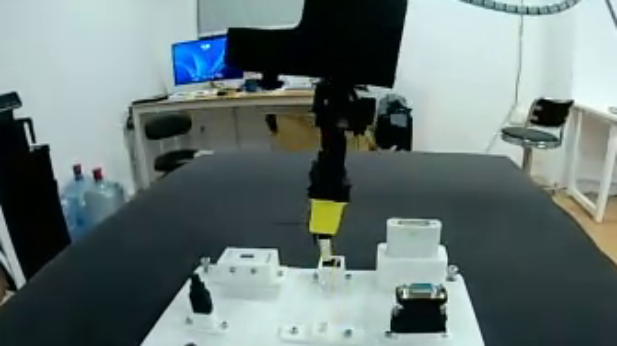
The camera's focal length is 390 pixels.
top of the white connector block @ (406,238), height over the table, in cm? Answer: ~6.0 centimetres
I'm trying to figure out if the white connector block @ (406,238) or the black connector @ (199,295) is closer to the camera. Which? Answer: The black connector
